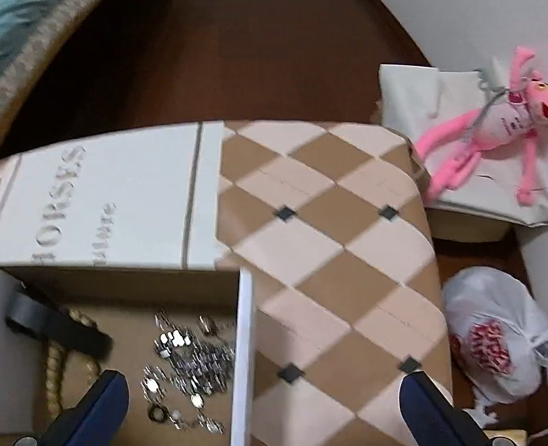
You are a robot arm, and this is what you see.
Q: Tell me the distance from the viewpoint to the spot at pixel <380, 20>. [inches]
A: about 51.5 inches
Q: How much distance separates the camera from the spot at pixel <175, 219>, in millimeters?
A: about 257 millimeters
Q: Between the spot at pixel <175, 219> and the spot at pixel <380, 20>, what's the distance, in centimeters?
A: about 153.3 centimeters
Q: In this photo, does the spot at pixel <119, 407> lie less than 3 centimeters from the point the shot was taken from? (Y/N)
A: N
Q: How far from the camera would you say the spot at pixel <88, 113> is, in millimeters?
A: about 994 millimeters
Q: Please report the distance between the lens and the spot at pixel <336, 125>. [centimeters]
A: about 30.7 centimeters
